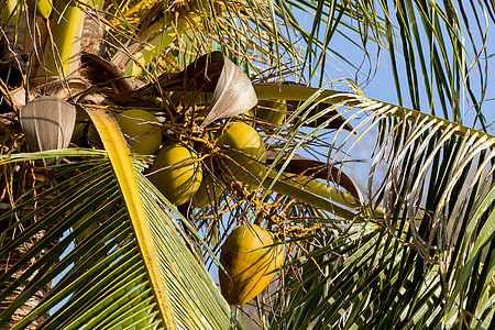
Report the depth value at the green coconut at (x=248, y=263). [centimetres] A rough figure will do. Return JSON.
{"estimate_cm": 299}
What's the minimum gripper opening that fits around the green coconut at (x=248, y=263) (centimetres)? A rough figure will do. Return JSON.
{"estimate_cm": 17}
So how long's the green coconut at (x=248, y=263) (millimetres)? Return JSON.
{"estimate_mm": 244}
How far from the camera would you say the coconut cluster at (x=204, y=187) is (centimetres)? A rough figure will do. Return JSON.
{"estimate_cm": 298}
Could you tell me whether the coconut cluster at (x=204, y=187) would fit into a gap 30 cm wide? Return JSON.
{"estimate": false}
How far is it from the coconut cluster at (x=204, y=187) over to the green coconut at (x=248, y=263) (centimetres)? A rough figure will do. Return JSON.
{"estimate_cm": 26}
